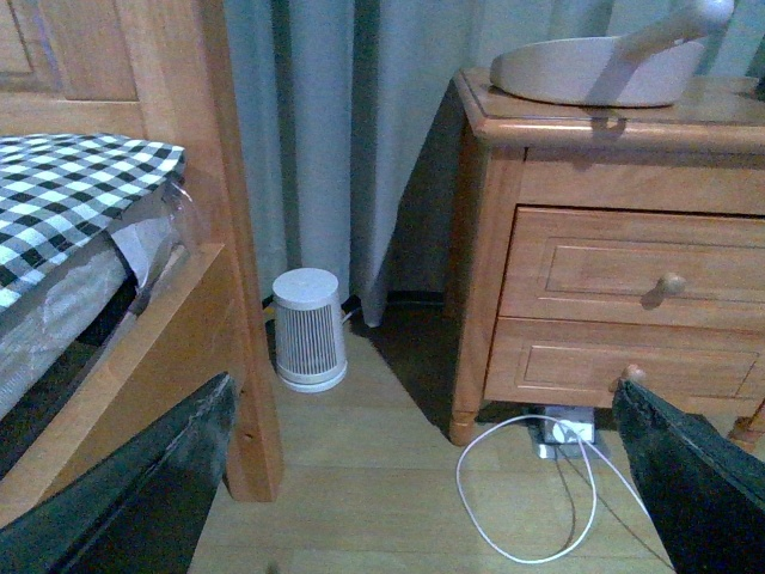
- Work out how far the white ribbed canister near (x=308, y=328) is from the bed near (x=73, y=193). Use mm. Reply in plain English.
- Best guess: 544 millimeters.
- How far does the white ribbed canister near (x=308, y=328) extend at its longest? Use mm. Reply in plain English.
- I'd put the white ribbed canister near (x=308, y=328) at 229 millimeters.
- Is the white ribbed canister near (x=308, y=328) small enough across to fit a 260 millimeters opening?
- yes
